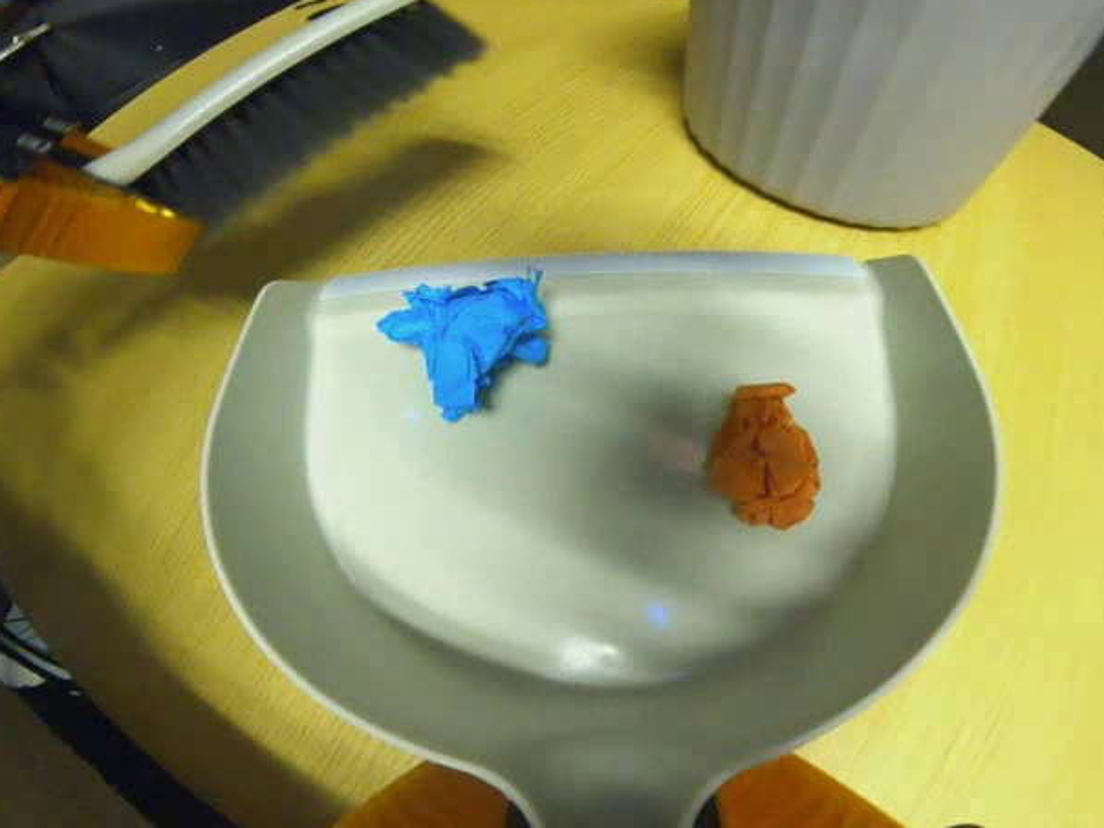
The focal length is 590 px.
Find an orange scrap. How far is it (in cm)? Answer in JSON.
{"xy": [762, 453], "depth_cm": 16.3}
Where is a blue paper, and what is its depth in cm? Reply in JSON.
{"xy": [478, 325], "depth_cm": 16.7}
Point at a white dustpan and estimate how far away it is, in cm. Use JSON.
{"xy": [502, 581], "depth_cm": 16.2}
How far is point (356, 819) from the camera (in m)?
0.086
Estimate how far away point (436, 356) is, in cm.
16.8
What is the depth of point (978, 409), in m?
0.136
